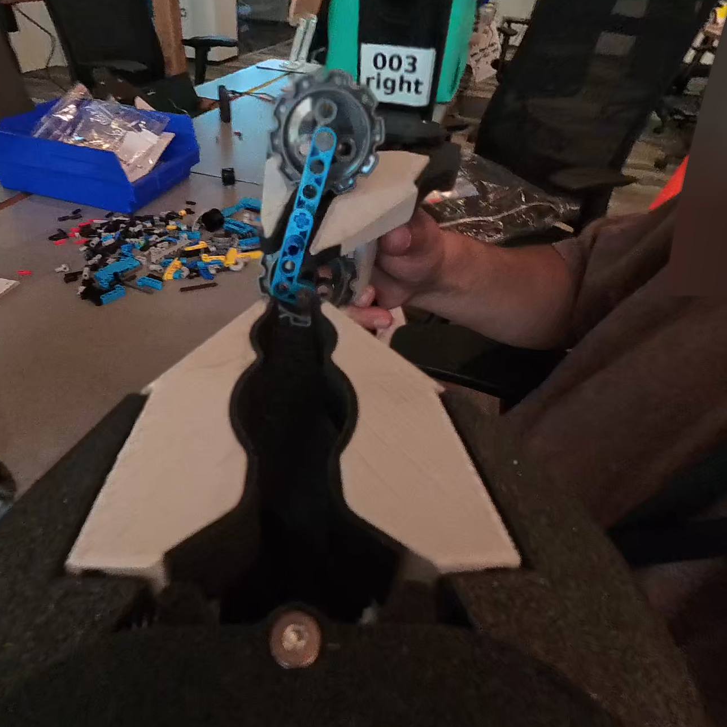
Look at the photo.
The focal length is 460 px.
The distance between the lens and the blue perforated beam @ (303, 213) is 14.6 cm.
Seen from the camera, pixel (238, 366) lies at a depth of 9.9 cm.
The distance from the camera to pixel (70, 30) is 137.0 cm.
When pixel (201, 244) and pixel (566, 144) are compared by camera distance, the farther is pixel (566, 144).
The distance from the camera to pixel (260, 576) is 31.1 cm.
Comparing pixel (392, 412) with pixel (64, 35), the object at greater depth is pixel (64, 35).
